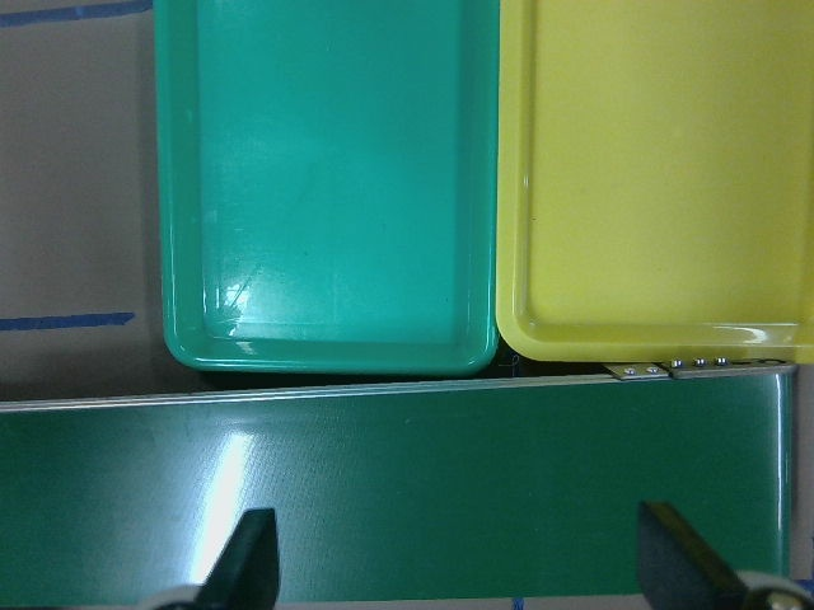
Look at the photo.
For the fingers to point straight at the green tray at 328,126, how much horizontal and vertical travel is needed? 7.4 cm to the left / 16.0 cm up
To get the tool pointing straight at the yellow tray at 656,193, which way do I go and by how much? 17.1 cm to the right / 10.9 cm up
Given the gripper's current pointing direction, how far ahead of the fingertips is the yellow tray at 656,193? ~29.4 cm
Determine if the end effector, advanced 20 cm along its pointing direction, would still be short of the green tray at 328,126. yes
